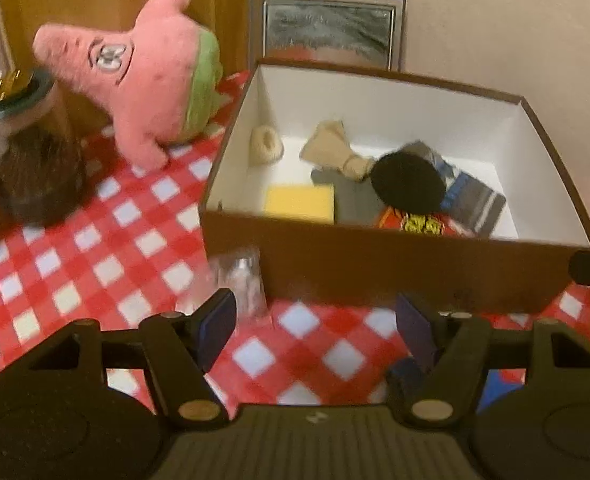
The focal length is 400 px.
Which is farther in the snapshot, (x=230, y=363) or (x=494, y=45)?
(x=494, y=45)

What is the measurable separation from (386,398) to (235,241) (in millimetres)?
179

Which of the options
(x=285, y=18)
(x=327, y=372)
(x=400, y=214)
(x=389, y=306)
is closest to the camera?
(x=327, y=372)

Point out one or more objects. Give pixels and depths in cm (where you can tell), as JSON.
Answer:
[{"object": "plush", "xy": [142, 86], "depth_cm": 39.1}, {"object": "tablecloth", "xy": [79, 267], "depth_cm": 37.0}, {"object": "socks", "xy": [472, 197], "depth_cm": 42.4}, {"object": "hair tie", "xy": [266, 144]}, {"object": "box", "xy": [382, 256], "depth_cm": 29.4}, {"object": "sponge", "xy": [299, 201], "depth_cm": 39.1}]

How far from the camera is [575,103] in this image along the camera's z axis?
381mm

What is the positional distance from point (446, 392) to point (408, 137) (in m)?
0.464

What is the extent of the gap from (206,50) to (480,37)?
14.07 inches

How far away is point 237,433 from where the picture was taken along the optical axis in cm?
5.9

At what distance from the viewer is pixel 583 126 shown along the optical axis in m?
0.387

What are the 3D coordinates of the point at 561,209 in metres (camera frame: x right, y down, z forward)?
(0.267, -0.025, 0.334)

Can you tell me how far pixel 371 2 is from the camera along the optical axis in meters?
0.463

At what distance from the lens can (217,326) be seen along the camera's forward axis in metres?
0.121

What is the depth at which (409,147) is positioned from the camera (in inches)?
17.86

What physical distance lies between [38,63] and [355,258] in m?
0.398

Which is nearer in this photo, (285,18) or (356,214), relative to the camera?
(356,214)

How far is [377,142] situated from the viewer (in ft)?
1.633

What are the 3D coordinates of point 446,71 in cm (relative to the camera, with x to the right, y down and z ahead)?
(21.9, -24.1, 50.9)

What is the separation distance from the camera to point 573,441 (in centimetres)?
4.6
